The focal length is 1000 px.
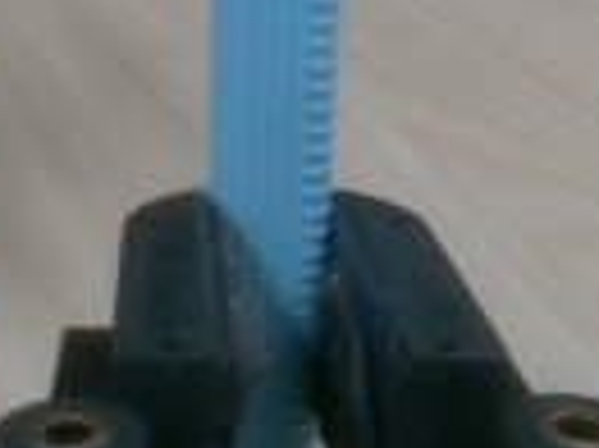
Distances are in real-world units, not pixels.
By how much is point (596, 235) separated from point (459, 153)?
45 mm

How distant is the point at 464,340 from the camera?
7.3 centimetres

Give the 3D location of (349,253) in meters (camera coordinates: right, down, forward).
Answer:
(0.004, 0.002, 0.085)

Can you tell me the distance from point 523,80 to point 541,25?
0.036 m

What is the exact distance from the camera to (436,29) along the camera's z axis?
33.8 centimetres

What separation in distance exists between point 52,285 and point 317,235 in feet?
0.550

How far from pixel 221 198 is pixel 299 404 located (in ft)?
0.066

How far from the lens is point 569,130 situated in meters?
0.293

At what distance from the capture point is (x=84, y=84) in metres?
0.313

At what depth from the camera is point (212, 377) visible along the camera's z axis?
0.069 m

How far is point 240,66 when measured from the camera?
80 millimetres

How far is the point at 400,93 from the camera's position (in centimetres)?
30.7

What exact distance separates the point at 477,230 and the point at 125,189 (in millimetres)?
94

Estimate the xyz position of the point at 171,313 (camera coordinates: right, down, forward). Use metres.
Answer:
(-0.010, 0.007, 0.074)

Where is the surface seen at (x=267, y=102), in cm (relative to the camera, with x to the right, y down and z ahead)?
(-0.3, -1.0, 8.1)

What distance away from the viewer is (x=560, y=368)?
22.3 centimetres

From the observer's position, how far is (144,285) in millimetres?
78
